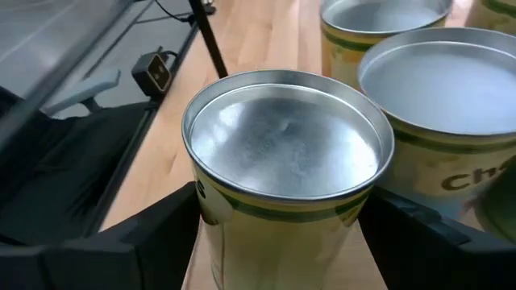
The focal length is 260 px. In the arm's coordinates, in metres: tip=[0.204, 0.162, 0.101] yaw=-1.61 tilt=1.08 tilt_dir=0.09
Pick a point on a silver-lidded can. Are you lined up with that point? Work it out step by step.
Silver-lidded can: at (359, 21)
Going straight down, the gripper lands at: (281, 191)
Offset right in the image ≈ 0.054 m
Offset up in the image ≈ 0.101 m
Image right, in the arm's axes = (cos(yaw), sin(yaw)) = (cos(-1.61), sin(-1.61)) = (-0.039, -0.999)
Image up, in the arm's axes = (-sin(yaw), cos(yaw)) = (0.999, -0.039)
Move = offset right * image right + offset up * image up = 0.054 * (-0.039, -0.999) + 0.101 * (0.999, -0.039) = (0.099, -0.058) m
Goal = tip + move = (0.204, 0.162) + (0.099, -0.058) = (0.303, 0.104) m
Length of the move = sqrt(0.099^2 + (-0.058)^2) = 0.115 m
Lined up (within 0.02 m)? 0.115 >= 0.02, so no
